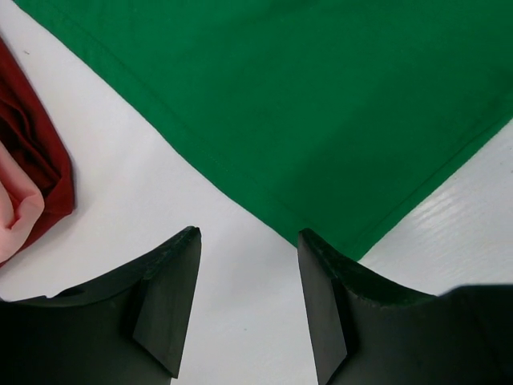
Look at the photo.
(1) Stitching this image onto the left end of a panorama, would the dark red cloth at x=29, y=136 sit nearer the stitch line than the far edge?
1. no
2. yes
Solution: 1.
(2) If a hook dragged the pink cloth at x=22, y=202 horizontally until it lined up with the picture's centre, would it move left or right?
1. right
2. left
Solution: 1.
